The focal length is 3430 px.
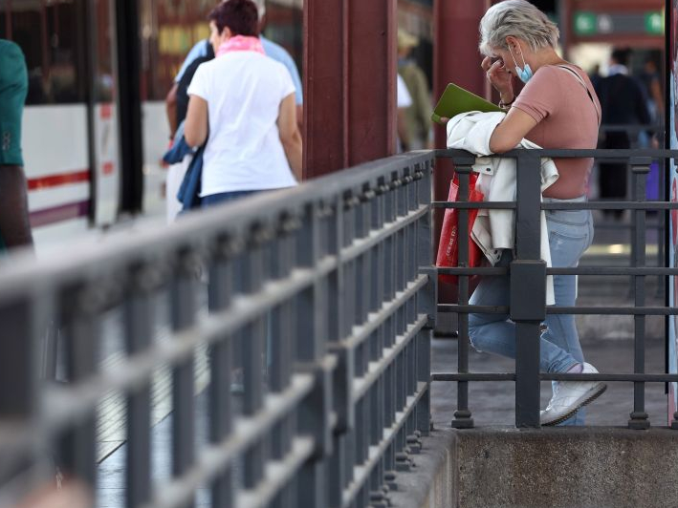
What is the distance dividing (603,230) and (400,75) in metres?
2.92

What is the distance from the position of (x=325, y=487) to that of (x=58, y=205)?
1592cm

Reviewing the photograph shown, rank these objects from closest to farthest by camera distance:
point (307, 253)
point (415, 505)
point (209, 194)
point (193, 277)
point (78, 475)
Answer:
point (78, 475)
point (193, 277)
point (307, 253)
point (415, 505)
point (209, 194)

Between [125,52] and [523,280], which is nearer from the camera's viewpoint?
[523,280]

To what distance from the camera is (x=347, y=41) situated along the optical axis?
1153 cm

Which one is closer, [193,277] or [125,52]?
[193,277]

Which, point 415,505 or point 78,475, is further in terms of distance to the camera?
point 415,505

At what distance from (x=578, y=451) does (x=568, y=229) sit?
760 millimetres

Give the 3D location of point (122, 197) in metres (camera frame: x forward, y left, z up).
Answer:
(27.02, 1.70, 0.45)

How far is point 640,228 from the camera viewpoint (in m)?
11.5

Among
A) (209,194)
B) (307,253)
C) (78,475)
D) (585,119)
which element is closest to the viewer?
(78,475)

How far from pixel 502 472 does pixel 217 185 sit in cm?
266

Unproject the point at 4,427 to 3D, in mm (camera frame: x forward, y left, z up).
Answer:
(3284, 321, -166)

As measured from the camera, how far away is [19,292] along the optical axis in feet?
10.6

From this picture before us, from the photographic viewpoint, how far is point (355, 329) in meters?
7.82

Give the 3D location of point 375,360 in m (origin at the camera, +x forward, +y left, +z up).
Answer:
(8.68, -0.09, -0.27)

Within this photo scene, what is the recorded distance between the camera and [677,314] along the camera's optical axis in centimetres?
1133

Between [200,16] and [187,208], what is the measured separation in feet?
58.1

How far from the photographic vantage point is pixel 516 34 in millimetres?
11407

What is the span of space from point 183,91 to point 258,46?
39.4 inches

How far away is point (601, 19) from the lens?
225 feet

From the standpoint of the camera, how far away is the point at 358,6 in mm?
11457

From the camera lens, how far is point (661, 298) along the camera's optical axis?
66.9ft
